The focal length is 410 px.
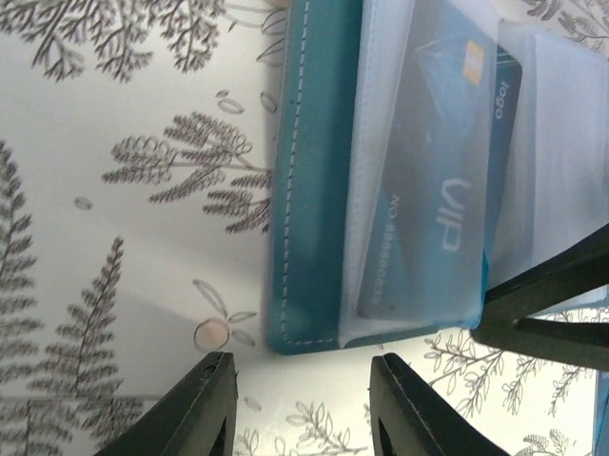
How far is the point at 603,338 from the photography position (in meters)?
0.130

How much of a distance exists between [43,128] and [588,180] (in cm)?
17.4

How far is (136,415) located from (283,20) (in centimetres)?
10.0

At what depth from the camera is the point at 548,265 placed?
0.124 metres

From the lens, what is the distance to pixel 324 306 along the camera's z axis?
104mm

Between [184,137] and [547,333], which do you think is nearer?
[184,137]

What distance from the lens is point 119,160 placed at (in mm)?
86

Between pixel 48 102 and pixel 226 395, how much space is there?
7.0cm

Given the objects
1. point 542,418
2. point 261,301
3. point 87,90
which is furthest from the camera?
point 542,418

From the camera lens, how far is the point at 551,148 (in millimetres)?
143

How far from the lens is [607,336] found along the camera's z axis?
0.131 meters

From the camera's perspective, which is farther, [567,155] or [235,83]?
[567,155]

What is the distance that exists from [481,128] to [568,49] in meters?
0.061

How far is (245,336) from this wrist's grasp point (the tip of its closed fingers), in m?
0.017

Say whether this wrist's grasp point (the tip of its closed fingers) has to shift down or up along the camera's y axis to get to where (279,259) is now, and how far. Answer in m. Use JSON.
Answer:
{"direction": "up", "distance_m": 0.026}

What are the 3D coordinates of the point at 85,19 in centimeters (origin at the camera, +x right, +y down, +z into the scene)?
(-4.4, -4.2, 8.2)

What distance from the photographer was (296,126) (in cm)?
9.9

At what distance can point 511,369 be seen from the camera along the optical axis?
156 millimetres

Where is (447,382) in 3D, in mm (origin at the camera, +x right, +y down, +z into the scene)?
(48, 52, 138)

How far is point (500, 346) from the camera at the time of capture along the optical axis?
138 millimetres

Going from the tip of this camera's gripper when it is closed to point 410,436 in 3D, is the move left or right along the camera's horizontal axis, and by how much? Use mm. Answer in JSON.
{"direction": "right", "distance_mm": 17}

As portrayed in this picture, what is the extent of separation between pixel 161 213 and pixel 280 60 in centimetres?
4.9

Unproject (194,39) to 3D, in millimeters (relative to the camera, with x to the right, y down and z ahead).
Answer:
(-25, -43, 93)

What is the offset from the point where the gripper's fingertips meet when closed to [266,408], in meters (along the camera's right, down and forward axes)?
(-0.010, 0.012, 0.009)

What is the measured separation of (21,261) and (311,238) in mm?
61

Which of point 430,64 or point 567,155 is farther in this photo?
point 567,155

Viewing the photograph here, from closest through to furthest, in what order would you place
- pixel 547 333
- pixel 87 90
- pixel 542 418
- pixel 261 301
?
pixel 87 90 < pixel 261 301 < pixel 547 333 < pixel 542 418
